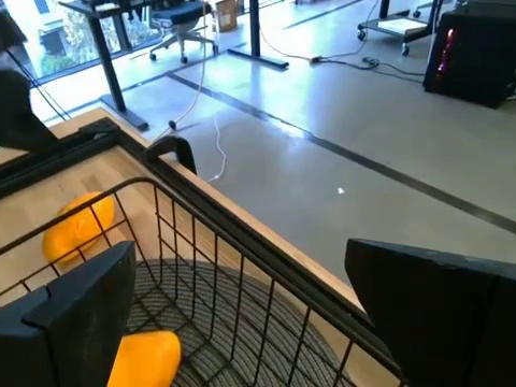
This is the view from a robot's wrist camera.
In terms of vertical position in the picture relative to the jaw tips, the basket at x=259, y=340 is further down.
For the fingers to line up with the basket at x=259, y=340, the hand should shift 3.6 cm to the right.
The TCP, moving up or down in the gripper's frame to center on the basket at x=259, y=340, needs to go 18.5 cm down.
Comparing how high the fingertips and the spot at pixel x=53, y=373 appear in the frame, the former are higher.
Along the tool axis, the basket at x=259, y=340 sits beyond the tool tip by 16.0 cm.
